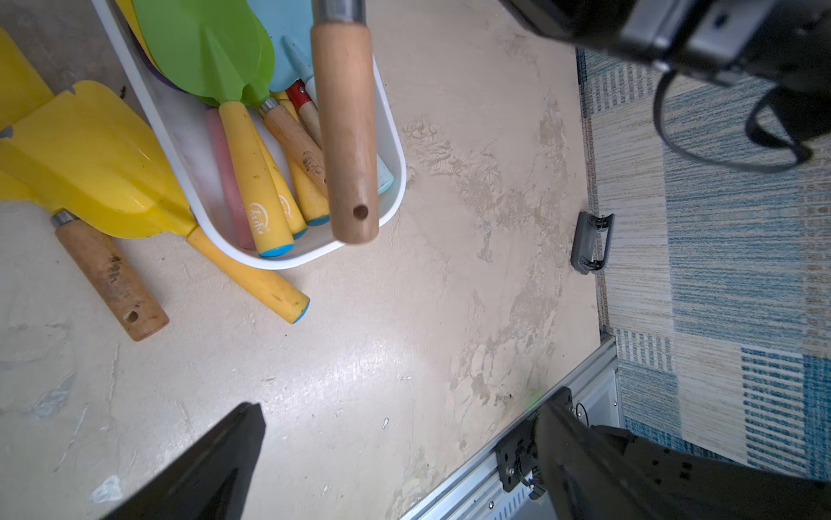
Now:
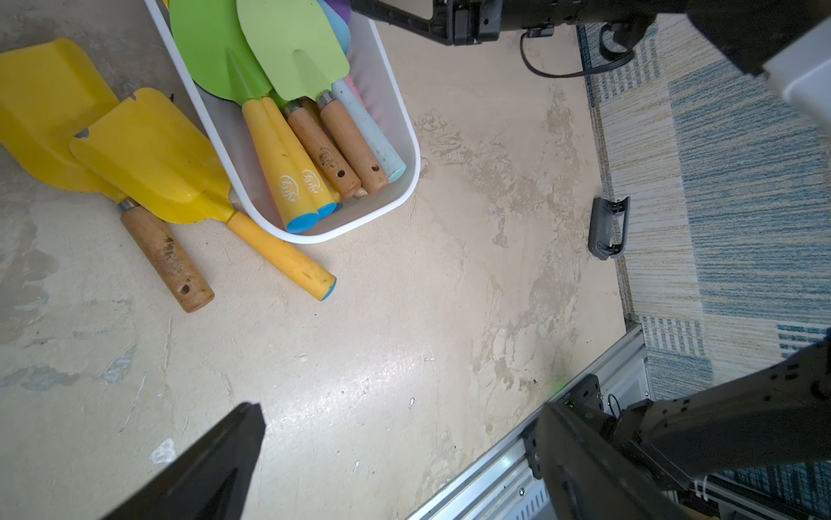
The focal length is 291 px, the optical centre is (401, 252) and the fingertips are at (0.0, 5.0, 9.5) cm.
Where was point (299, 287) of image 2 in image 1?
[268, 309]
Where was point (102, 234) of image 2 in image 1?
[33, 249]
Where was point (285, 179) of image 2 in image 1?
[255, 207]
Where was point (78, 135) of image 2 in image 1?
[2, 135]
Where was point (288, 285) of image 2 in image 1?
[256, 304]
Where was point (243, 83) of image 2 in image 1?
[221, 80]
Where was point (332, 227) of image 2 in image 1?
[307, 248]
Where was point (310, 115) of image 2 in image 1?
[289, 113]
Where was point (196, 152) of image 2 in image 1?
[151, 156]
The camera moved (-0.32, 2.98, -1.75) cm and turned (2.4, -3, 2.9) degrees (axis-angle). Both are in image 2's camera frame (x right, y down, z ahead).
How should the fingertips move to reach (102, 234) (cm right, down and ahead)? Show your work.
Same point in image 1: (33, 249)
Lens distortion: small
Without the rotation = (33, 249) rotated by (-2.4, 3, -2.9) degrees = (70, 278)
Shift in y = 278 - 234 = 44 px
Pixels from centre = 278 - 252 = 26 px
Depth = (focal length * move down - pixels from centre * move ahead) / shift = (291 * 2.98 - 26 * (-1.75)) / 44 = (867.18 - (-45.5)) / 44 = 912.68 / 44 = 20.7 cm
Right of the camera = (x - centre x) * depth / focal length = (102 - 401) * 20.7 / 291 = -21.3 cm
Down from the camera = (y - centre y) * depth / focal length = (234 - 252) * 20.7 / 291 = -1.3 cm
From the fingertips = (right, down, depth) - fingertips = (-21.3, -1.3, 20.7) - (0.0, 5.0, 9.5) = (-21.3, -6.3, 11.2) cm
Would closing now pinch that exact spot? no
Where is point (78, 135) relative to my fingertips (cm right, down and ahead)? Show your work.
Same point in image 1: (2, 135)
Lens distortion: small
Without the rotation = (2, 135) rotated by (-2.4, 3, -2.9) degrees = (43, 174)
Shift in y = 174 - 135 = 39 px
Pixels from centre = 174 - 252 = -78 px
Depth = (focal length * move down - pixels from centre * move ahead) / shift = (291 * 2.98 - (-78) * (-1.75)) / 39 = (867.18 - 136.5) / 39 = 730.68 / 39 = 18.7 cm
Right of the camera ~ -20.9 cm
Down from the camera ~ -7.0 cm
From the fingertips = (right, down, depth) - fingertips = (-20.9, -7.0, 18.7) - (0.0, 5.0, 9.5) = (-20.9, -12.0, 9.2) cm
Would closing now pinch that exact spot? no
